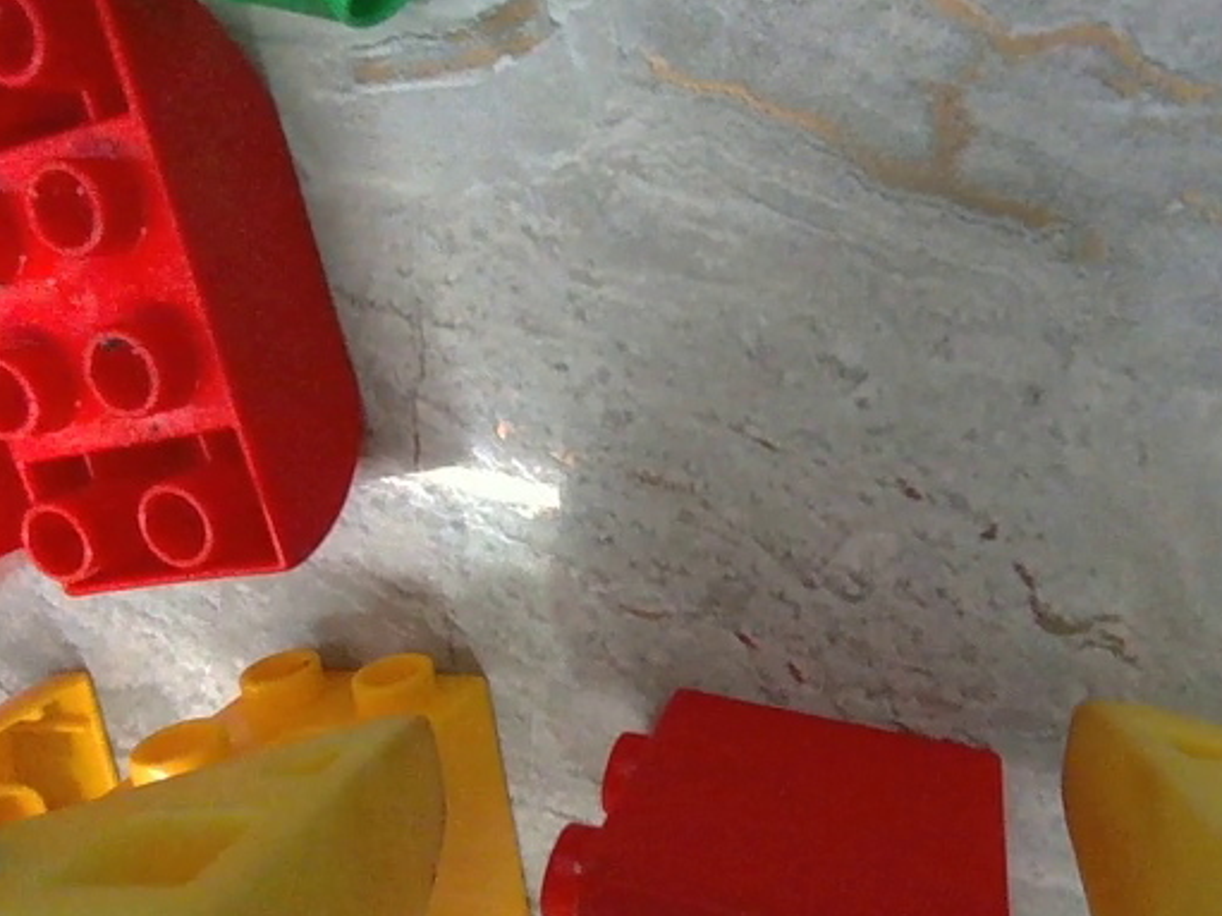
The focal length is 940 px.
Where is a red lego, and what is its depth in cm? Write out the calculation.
Pixel: (771, 840)
Edges: (565, 832), (1003, 832)
Span in pixels = 1003 - 565 = 438 px
Real span ≈ 4.3 cm
Distance from the camera = focal length · real span / span in pixels = 940 · 4.3 / 438 = 9.2 cm
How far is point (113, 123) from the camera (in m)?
0.088
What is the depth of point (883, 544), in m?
0.101
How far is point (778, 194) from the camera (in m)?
0.095
